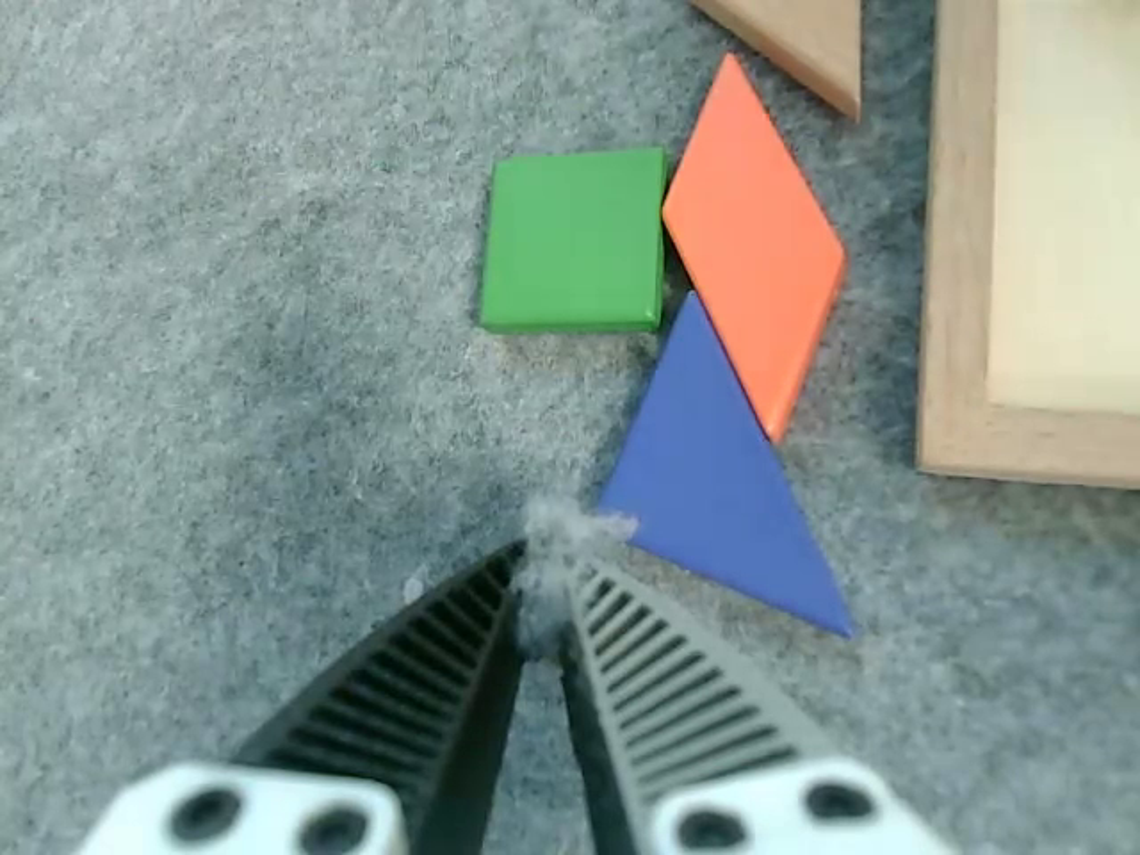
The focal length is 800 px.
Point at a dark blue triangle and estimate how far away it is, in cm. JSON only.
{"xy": [713, 483], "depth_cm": 13.8}
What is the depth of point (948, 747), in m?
0.126
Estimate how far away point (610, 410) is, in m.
0.157
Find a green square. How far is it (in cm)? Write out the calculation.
Position in the image: (574, 241)
Edge pixels: (485, 240), (663, 240)
Span in pixels = 663 − 485 = 178 px
Physical span ≈ 3.7 cm
Depth = focal length × physical span / span in pixels = 800 × 3.7 / 178 = 16.6 cm
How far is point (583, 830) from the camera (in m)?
0.143
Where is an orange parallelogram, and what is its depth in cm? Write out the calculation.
Position in the image: (752, 268)
Edge pixels: (690, 277), (825, 212)
Span in pixels = √((825 − 690)² + (277 − 212)²) = 150 px
Physical span ≈ 2.5 cm
Depth = focal length × physical span / span in pixels = 800 × 2.5 / 150 = 13.3 cm
